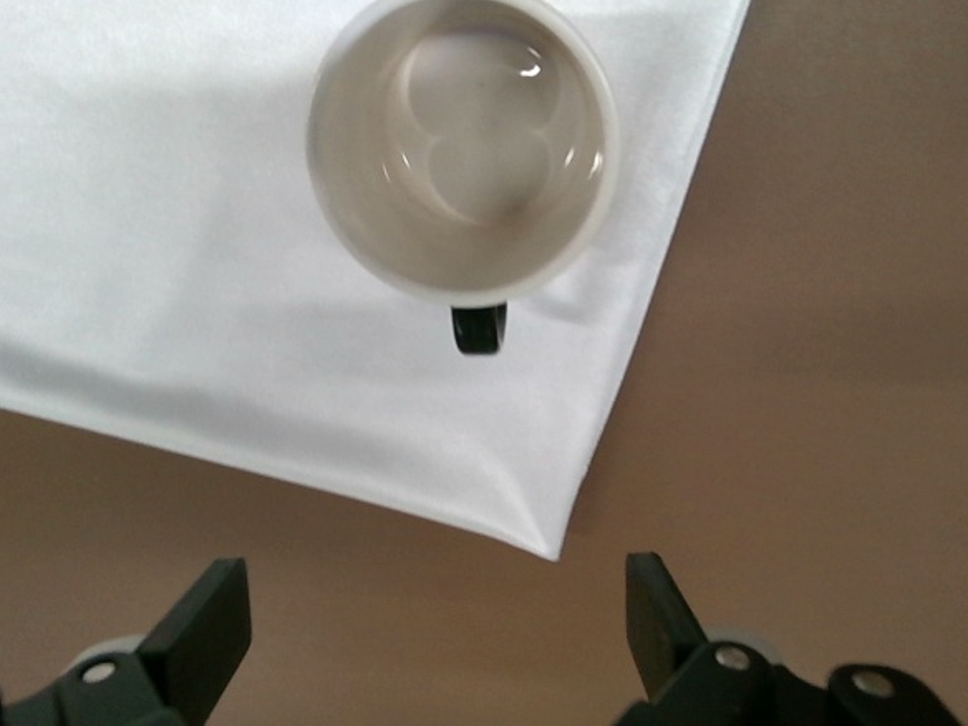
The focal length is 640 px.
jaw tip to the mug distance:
0.176 metres
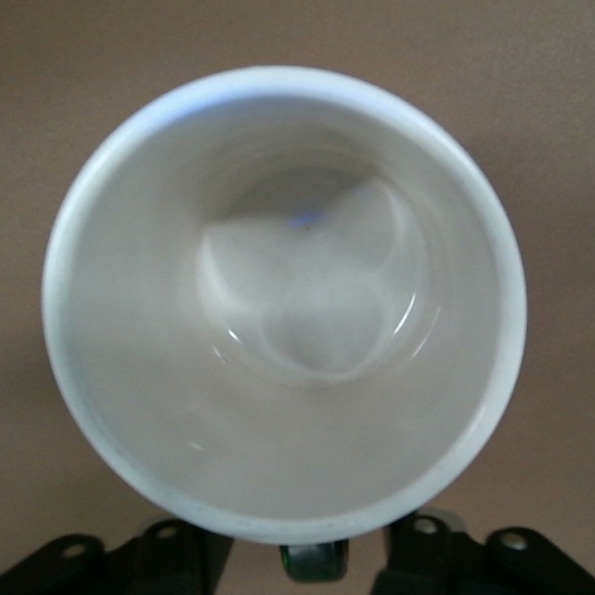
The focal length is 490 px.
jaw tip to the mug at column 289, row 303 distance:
0.062 metres
